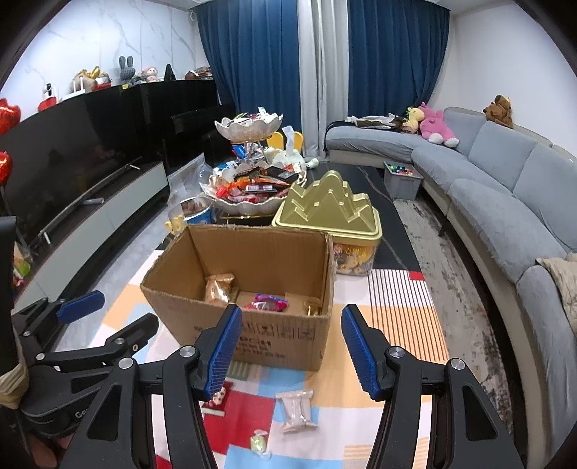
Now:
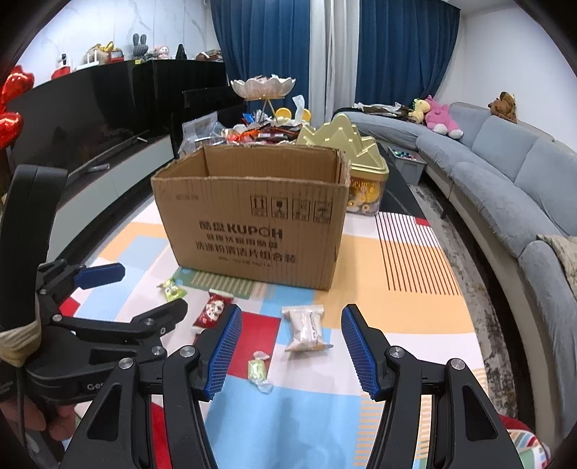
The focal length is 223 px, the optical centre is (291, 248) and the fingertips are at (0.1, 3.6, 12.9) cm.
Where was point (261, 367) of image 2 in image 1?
[261, 442]
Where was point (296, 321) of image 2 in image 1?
[288, 408]
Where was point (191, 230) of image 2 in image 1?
[187, 329]
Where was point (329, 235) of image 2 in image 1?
[313, 346]
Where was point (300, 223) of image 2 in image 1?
[286, 339]
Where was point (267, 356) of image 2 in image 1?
[265, 432]
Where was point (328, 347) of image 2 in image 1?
[315, 427]
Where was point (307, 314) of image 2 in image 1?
[297, 401]
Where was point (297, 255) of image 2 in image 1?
[286, 355]
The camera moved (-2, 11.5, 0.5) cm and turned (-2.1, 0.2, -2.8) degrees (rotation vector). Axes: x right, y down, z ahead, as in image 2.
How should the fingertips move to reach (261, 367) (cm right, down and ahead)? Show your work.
Match in image 1: (261, 442)
Lens distortion: too large to triangulate
Depth ≈ 20.4 cm
Right of the camera ≈ -3.1 cm
Down from the camera ≈ 12.2 cm
From the fingertips = (right, down, depth) - fingertips = (-3.1, 12.2, 20.4) - (0.1, 3.6, 12.9) = (-3.2, 8.6, 7.5) cm
Would closing now pinch that exact spot? no
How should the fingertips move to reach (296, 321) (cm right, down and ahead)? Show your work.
Match in image 1: (288, 408)
Lens distortion: too large to triangulate
Depth ≈ 23.1 cm
Right of the camera ≈ 0.5 cm
Down from the camera ≈ 7.9 cm
From the fingertips = (right, down, depth) - fingertips = (0.5, 7.9, 23.1) - (0.1, 3.6, 12.9) = (0.4, 4.3, 10.2) cm
Would closing now pinch that exact spot? no
